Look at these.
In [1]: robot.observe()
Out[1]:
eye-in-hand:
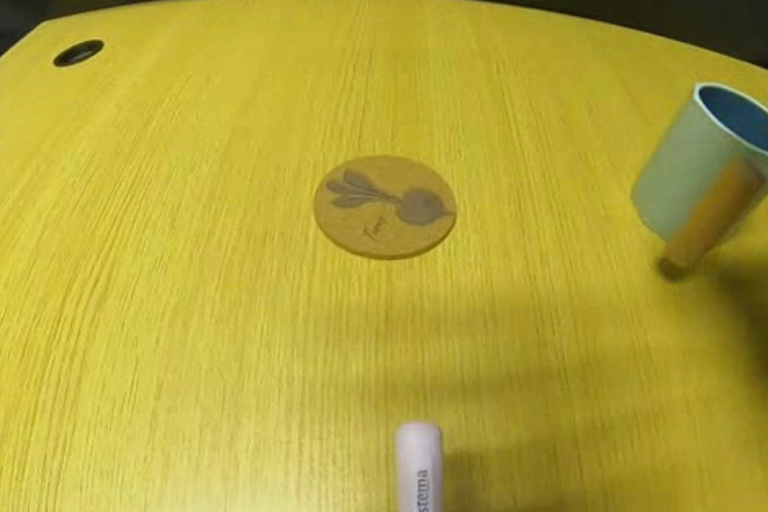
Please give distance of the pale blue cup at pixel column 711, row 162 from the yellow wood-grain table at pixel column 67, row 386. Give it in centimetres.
around 35.5 centimeters
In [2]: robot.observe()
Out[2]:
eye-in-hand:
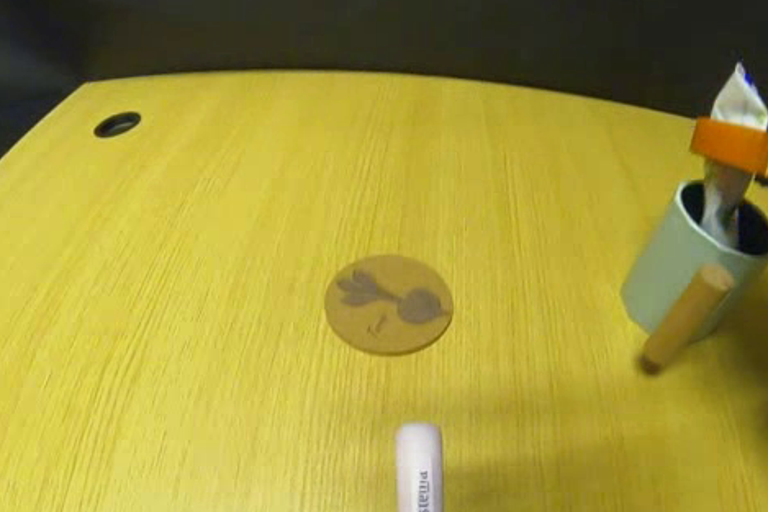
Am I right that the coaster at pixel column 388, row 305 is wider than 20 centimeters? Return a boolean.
false
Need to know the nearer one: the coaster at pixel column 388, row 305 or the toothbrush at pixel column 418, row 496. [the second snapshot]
the toothbrush
